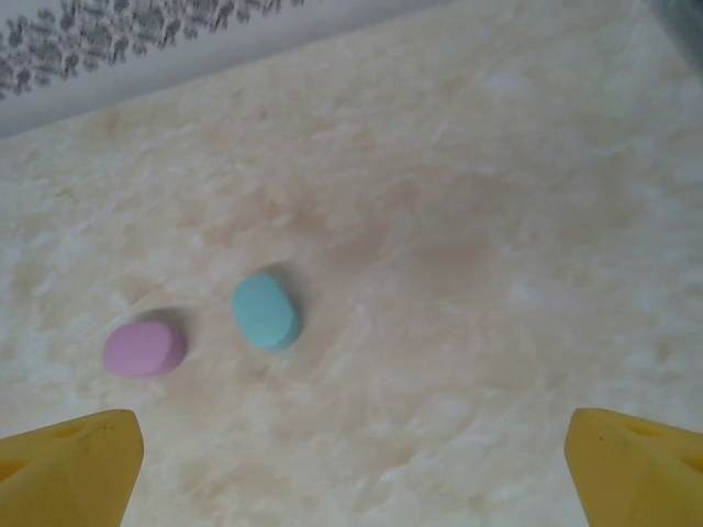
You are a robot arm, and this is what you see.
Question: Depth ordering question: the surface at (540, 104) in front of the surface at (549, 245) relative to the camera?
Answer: Nope.

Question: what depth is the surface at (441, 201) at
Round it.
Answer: 35 centimetres.

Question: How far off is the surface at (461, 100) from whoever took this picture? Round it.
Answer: 39 centimetres.

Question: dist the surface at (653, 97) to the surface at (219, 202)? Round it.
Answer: 38 centimetres.

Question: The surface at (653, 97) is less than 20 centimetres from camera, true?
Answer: Nope.

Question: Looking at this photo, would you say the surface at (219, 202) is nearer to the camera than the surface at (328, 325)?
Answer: Nope.

